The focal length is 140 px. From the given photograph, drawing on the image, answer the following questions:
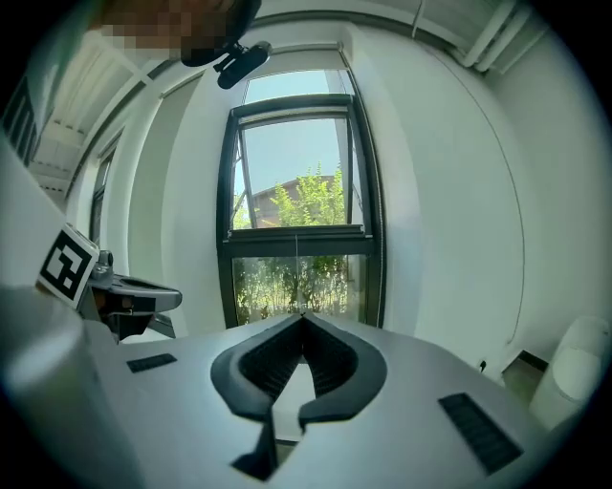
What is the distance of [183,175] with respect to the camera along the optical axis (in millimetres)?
416

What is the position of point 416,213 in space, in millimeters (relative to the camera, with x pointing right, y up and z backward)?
(334, 87, -366)

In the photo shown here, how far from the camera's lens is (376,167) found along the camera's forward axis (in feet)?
1.864

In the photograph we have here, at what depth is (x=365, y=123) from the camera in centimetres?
57.2

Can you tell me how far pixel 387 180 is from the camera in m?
0.517

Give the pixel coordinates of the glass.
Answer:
[298,277]

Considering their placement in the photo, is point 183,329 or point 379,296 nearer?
point 183,329

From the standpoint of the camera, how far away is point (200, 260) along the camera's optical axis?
523 millimetres

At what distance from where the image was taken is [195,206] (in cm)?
49.6

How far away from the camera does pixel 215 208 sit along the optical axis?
0.632 meters

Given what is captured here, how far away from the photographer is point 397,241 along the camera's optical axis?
1.605 ft

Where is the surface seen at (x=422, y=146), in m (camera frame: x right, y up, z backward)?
(0.378, 0.308, -0.338)

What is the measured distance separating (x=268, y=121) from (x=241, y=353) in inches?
41.96

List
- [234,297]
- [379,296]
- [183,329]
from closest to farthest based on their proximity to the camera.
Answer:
[183,329] → [379,296] → [234,297]

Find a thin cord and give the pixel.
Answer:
(296, 257)

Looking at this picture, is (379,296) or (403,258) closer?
(403,258)

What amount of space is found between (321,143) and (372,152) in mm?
372

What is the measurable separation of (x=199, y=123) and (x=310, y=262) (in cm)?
90.2

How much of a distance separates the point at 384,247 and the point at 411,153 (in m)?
0.373
